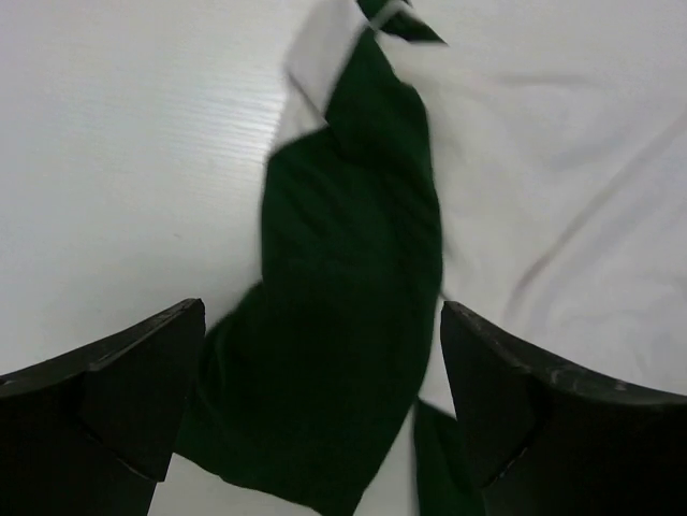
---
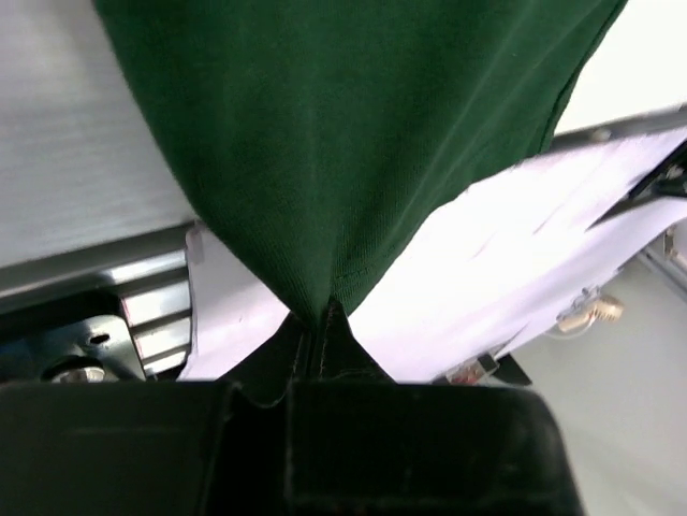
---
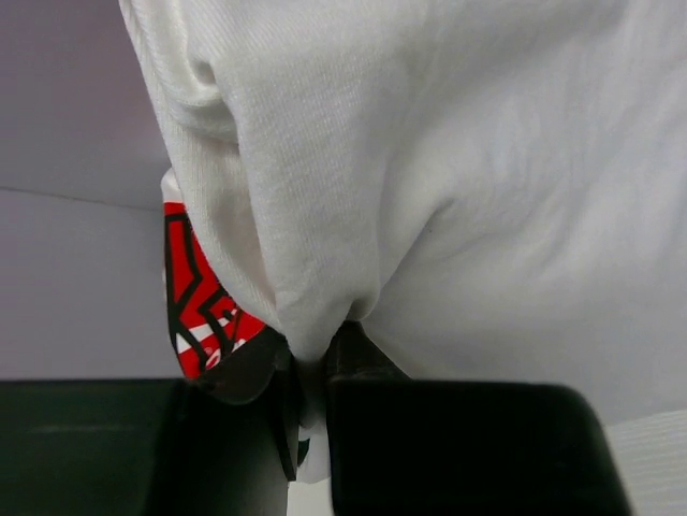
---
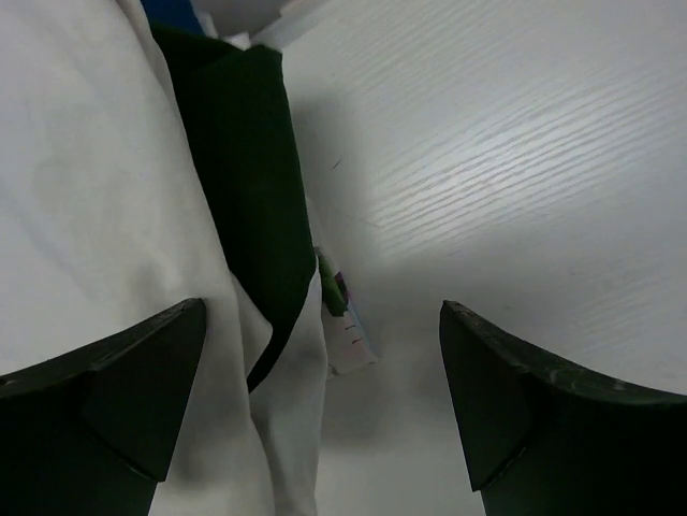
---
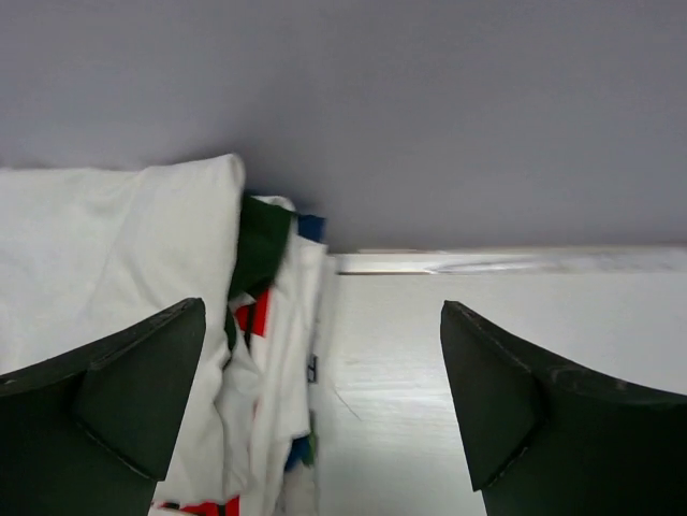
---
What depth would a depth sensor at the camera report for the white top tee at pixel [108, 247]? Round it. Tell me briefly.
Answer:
It's roughly 29cm from the lens.
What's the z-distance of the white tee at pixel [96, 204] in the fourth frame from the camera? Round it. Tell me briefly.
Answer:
Close to 15cm.
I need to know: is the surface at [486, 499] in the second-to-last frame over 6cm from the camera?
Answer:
Yes
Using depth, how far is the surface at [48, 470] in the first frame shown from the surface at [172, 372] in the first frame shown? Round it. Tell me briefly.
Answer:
They're about 5cm apart.
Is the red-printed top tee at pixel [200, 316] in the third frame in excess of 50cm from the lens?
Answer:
No
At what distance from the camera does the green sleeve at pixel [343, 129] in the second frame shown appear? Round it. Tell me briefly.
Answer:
Around 13cm.
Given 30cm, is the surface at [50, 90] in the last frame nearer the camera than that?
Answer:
Yes
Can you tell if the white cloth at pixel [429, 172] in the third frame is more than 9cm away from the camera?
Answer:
Yes
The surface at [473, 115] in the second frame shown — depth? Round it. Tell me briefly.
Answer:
The depth is 16cm.
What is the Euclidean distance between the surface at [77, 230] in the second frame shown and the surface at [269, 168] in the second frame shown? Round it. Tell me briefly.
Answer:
Best guess: 6cm.
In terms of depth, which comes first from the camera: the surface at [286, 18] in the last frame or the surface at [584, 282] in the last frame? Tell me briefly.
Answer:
The surface at [286, 18] in the last frame sits closer.
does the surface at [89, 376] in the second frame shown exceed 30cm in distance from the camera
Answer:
No
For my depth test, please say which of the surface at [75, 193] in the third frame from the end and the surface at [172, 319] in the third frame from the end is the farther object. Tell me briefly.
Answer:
It would be the surface at [75, 193] in the third frame from the end.
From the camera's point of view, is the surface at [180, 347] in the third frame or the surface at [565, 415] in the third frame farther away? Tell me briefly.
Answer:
The surface at [180, 347] in the third frame is the more distant one.
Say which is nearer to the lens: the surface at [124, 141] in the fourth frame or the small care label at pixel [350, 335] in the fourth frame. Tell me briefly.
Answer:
The surface at [124, 141] in the fourth frame is in front.
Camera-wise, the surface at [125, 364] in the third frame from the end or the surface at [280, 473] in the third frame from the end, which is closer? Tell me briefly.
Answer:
The surface at [280, 473] in the third frame from the end is closest.
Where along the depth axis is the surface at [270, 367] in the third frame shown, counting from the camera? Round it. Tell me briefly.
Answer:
Its depth is about 9cm.
